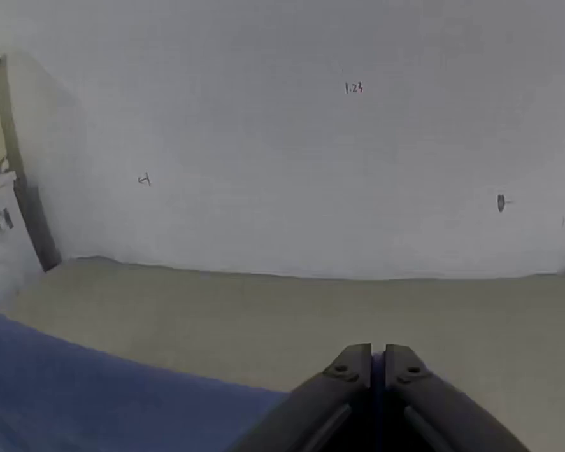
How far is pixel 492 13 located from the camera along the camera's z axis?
1.867 ft

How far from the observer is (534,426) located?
15.86 inches

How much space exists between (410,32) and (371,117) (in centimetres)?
21.0

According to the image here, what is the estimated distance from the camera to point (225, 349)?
744 millimetres

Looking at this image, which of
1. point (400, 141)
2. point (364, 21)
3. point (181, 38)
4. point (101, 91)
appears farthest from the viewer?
point (101, 91)

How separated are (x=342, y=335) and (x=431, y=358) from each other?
19.1 centimetres

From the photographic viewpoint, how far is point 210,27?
0.798 m

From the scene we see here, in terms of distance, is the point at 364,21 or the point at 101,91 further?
the point at 101,91

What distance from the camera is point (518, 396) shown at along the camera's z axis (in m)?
0.465

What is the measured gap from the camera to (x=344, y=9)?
0.678 meters

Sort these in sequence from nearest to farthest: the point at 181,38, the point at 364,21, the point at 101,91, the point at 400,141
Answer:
the point at 364,21
the point at 400,141
the point at 181,38
the point at 101,91

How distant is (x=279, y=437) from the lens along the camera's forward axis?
6.8 cm

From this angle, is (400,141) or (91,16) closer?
(400,141)

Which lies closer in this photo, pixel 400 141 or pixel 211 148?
pixel 400 141

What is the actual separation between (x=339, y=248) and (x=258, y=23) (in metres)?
0.590

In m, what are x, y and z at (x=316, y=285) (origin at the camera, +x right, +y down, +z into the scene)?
(0.084, 0.153, 0.923)

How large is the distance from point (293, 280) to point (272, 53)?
1.880 feet

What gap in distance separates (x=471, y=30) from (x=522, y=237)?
1.702 feet

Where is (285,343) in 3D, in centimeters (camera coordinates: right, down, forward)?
(-0.1, 24.2, 73.5)

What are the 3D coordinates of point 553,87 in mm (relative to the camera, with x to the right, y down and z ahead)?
(571, -299, 583)

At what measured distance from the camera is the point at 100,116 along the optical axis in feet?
3.379

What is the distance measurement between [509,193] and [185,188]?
2.802 ft

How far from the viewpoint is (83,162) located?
1.135 m
